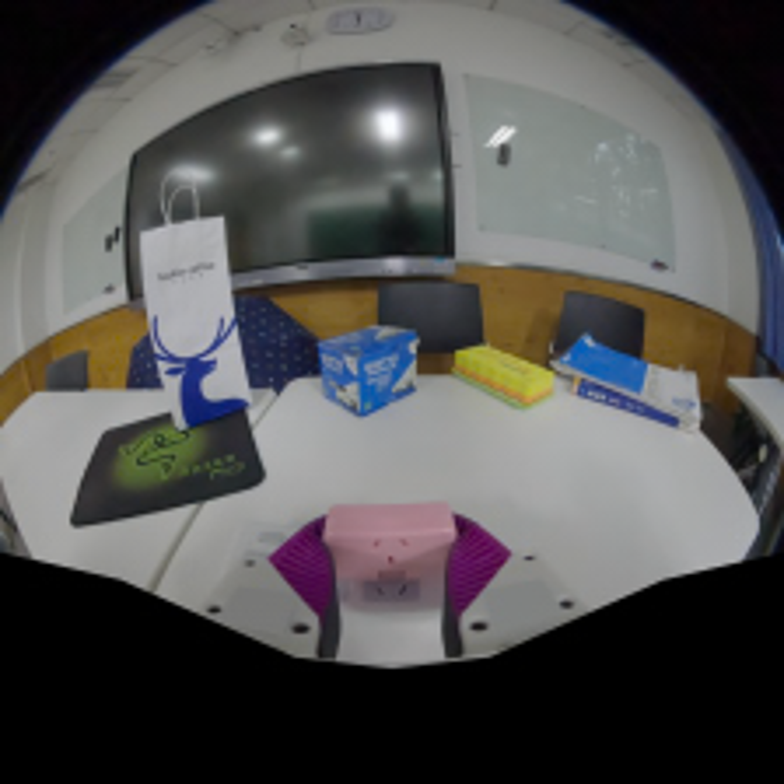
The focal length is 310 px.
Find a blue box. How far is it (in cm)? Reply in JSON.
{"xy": [362, 372], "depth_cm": 38.1}
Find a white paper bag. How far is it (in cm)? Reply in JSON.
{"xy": [190, 320], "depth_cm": 33.4}
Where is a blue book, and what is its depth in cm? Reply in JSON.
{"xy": [582, 386], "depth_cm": 43.0}
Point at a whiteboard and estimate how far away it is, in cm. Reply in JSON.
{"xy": [575, 176], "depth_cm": 105.8}
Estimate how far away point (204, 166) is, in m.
0.950
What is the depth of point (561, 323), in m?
1.195
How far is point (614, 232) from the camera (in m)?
1.176
